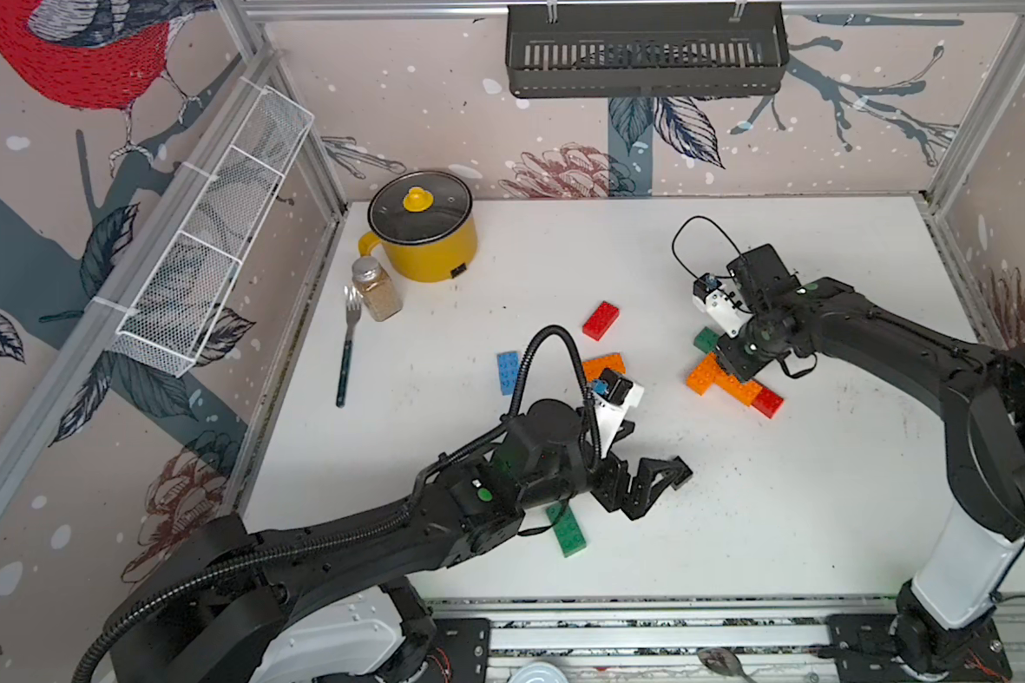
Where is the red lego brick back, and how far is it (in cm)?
(601, 319), 103.4 cm
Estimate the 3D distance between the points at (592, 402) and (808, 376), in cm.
28.1
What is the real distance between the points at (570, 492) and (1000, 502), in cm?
40.2
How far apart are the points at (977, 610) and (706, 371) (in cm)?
43.2
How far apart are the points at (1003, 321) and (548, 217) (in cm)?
83.1
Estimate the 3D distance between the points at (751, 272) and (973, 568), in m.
0.36
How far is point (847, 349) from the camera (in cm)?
63.0
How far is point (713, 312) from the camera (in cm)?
87.6
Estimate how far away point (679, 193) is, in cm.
126.0
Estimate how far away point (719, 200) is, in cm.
125.7
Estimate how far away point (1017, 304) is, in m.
1.03
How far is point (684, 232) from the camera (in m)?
0.83
